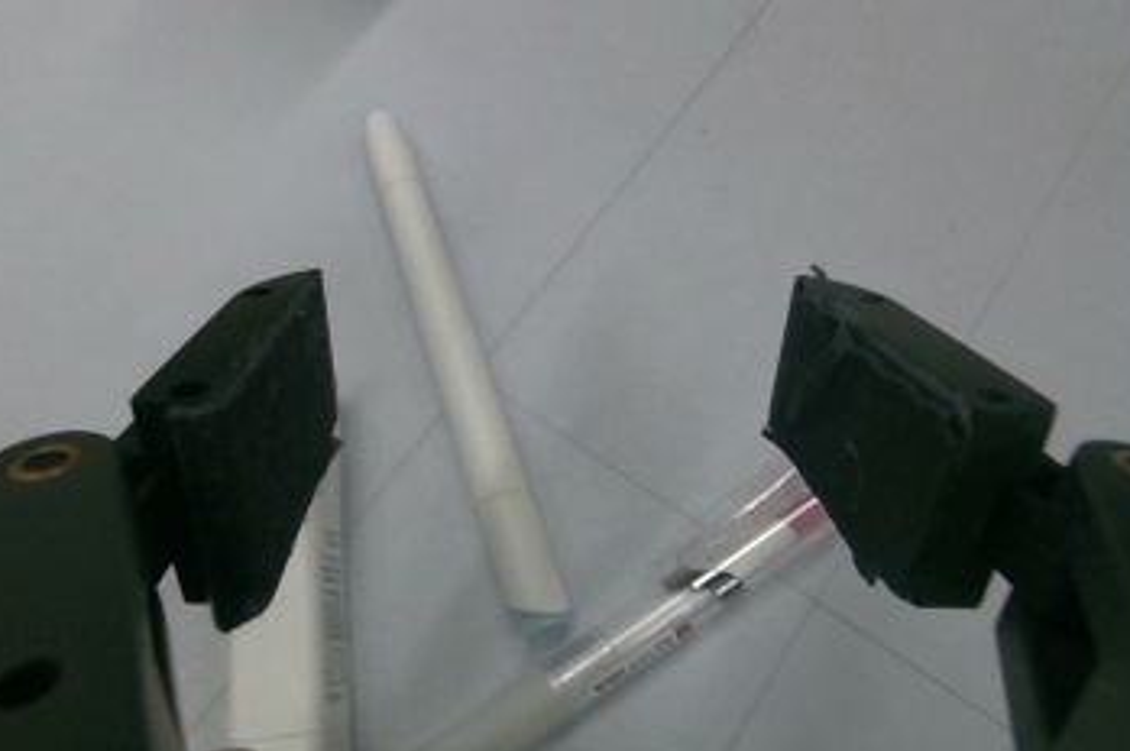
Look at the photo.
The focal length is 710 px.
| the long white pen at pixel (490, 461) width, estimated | 13 millimetres |
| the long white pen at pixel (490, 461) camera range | 157 millimetres |
